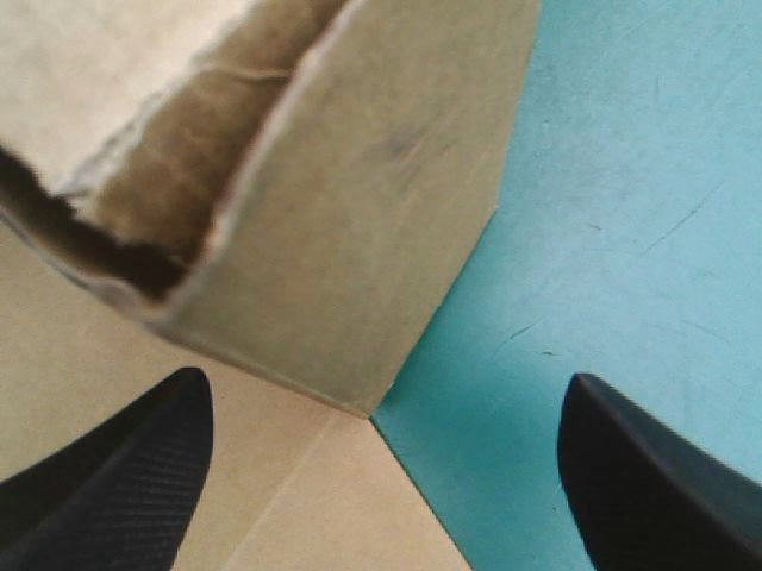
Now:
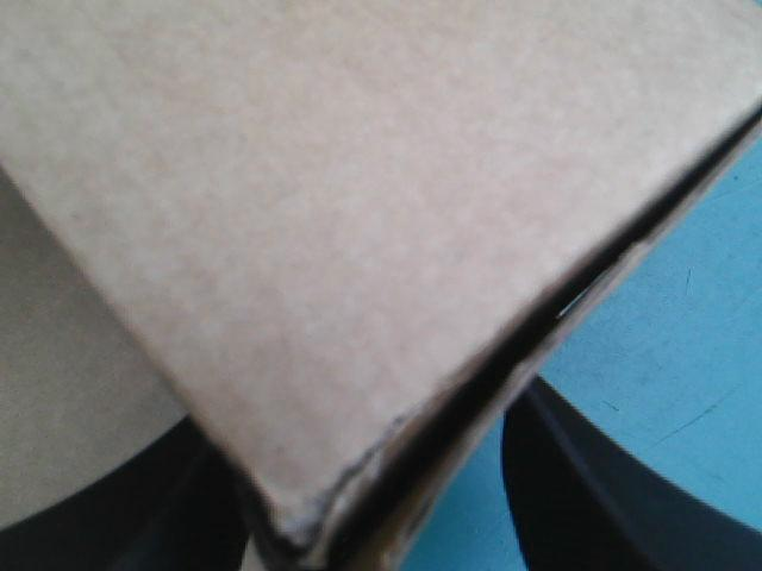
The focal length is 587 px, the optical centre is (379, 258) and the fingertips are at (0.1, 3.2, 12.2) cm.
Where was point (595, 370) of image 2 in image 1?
[574, 195]
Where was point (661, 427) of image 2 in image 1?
[647, 237]
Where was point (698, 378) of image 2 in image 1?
[678, 183]
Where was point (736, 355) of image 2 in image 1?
[715, 152]
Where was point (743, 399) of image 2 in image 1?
[727, 194]
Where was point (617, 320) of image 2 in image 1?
[589, 142]
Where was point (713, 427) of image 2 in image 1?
[701, 227]
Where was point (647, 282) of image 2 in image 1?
[615, 98]
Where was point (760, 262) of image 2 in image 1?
[730, 53]
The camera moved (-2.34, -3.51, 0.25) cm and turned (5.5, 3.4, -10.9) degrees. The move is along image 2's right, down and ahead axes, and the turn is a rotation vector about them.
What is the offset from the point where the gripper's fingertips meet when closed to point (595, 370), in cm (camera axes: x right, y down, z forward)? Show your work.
Same point in image 1: (574, 195)
Lens distortion: small
Without the rotation = (574, 195) rotated by (-5.5, -3.4, 10.9) degrees = (539, 286)
Shift in y = 286 − 370 = -84 px
Pixels from centre = 286 − 258 = 28 px
Depth = (focal length × move down − pixels from centre × move ahead) ÷ shift = (587 × (-3.51) − 28 × 0.25) ÷ (-84) = (-2060.37 − 7) ÷ (-84) = -2067.37 ÷ (-84) = 24.6 cm
Right of the camera = (x − centre x) × depth ÷ focal length = (595 − 379) × 24.6 ÷ 587 = 9.1 cm
Down from the camera = (y − centre y) × depth ÷ focal length = (370 − 258) × 24.6 ÷ 587 = 4.7 cm
Offset = (right, down, depth) − fingertips = (9.1, 4.7, 24.6) − (0.1, 3.2, 12.2) = (9.0, 1.5, 12.4) cm
Would closing now pinch that exact spot? no
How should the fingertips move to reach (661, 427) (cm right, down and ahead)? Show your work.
Same point in image 1: (647, 237)
Lens distortion: small
Without the rotation = (647, 237) rotated by (-5.5, -3.4, 10.9) degrees = (601, 340)
Shift in y = 340 − 427 = -87 px
Pixels from centre = 340 − 258 = 82 px
Depth = (focal length × move down − pixels from centre × move ahead) ÷ shift = (587 × (-3.51) − 82 × 0.25) ÷ (-87) = (-2060.37 − 20.5) ÷ (-87) = -2080.87 ÷ (-87) = 23.9 cm
Right of the camera ≈ 11.3 cm
Down from the camera ≈ 6.8 cm
Offset = (right, down, depth) − fingertips = (11.3, 6.8, 23.9) − (0.1, 3.2, 12.2) = (11.2, 3.6, 11.7) cm
Would closing now pinch that exact spot? no
